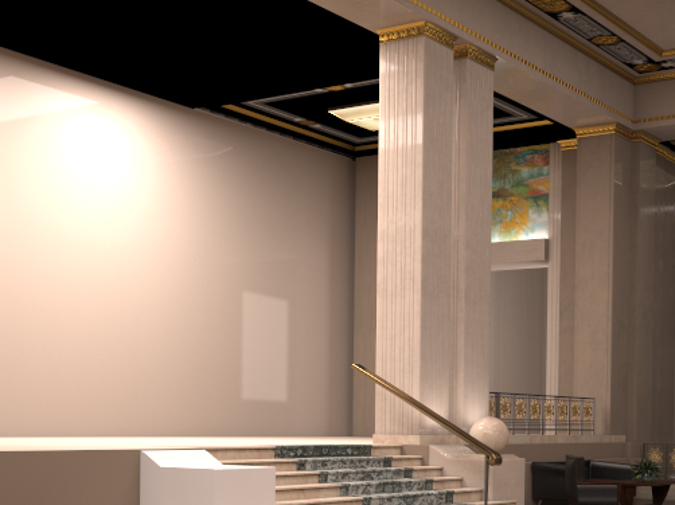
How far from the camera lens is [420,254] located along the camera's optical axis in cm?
1530

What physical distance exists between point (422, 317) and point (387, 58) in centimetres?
343

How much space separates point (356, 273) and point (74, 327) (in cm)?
668

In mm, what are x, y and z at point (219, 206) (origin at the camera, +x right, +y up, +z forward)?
(-1960, 745, 20706)

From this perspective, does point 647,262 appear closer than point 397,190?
No

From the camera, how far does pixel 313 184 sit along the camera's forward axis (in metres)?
22.7

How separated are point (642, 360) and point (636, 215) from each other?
2510 mm

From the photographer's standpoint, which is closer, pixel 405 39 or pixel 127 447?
pixel 127 447

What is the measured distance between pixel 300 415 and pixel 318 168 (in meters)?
4.66

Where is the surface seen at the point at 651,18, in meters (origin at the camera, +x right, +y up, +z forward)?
(4.67, 3.47, 17.97)

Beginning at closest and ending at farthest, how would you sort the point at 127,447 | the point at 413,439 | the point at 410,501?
1. the point at 127,447
2. the point at 410,501
3. the point at 413,439

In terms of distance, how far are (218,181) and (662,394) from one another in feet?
28.8

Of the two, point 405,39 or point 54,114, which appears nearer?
point 405,39

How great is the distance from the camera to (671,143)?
21802mm

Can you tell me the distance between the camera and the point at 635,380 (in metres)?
20.0

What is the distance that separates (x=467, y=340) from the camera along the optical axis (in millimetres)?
16034

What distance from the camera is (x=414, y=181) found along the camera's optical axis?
610 inches

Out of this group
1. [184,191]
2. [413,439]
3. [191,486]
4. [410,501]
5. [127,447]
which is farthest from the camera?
[184,191]

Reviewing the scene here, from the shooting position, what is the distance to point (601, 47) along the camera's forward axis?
1914 centimetres

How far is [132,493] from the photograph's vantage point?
10.9 meters

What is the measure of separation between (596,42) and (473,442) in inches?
313

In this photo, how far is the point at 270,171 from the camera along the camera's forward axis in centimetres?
2182

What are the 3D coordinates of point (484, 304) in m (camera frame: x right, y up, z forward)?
(2.04, -0.70, 16.45)
